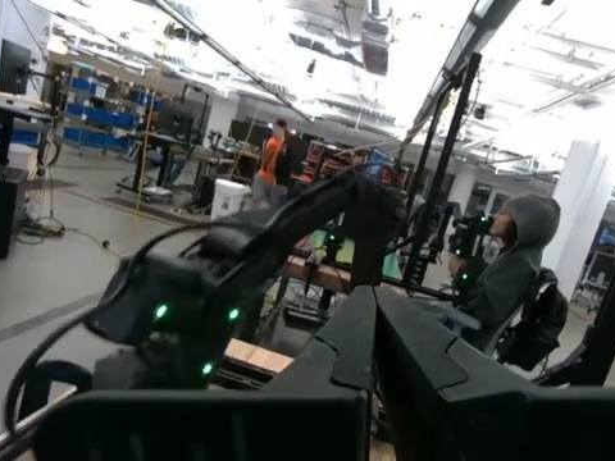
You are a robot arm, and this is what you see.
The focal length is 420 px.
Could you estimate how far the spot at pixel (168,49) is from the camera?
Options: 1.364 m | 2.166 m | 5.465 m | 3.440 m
5.465 m
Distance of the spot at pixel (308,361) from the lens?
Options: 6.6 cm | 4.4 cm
6.6 cm
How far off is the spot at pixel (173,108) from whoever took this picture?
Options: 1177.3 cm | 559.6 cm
559.6 cm
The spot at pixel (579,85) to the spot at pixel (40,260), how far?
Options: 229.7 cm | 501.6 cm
501.6 cm
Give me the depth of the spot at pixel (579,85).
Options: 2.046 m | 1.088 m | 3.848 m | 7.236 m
3.848 m
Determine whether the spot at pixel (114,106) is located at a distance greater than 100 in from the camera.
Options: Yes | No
Yes
